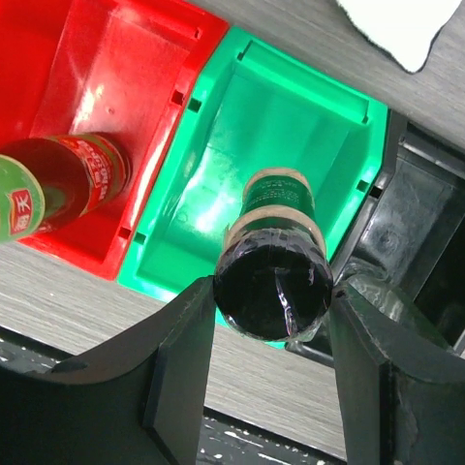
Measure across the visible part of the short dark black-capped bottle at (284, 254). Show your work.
Physical size ≈ 3.4 cm
Endpoints: (222, 254), (325, 254)
Size in the image = 325 − 222 = 103 px
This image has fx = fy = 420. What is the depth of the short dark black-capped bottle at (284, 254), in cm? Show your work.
Depth = focal length × physical size ÷ size in the image = 420 × 3.4 ÷ 103 = 13.9 cm
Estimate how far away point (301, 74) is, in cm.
28.0
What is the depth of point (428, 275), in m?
0.364
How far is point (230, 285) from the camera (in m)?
0.138
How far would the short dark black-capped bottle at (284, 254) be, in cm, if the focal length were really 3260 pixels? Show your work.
Depth = focal length × physical size ÷ size in the image = 3260 × 3.4 ÷ 103 = 107.6 cm
